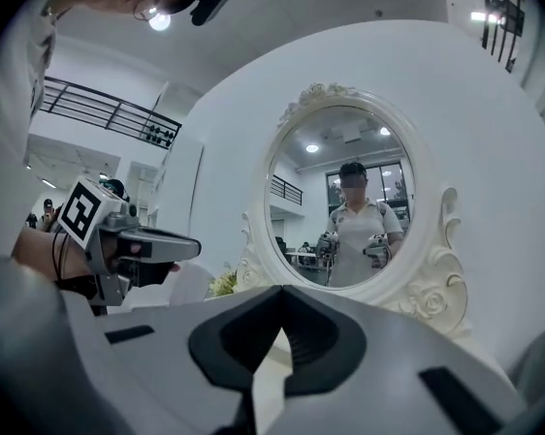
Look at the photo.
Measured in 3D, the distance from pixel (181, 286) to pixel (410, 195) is 120 centimeters.
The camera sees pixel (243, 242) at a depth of 56 centimeters.
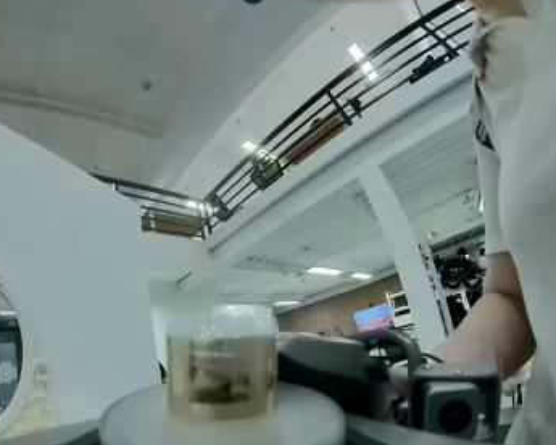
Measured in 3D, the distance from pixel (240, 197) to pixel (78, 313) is 326 centimeters.
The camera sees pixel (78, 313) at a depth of 73 centimeters.
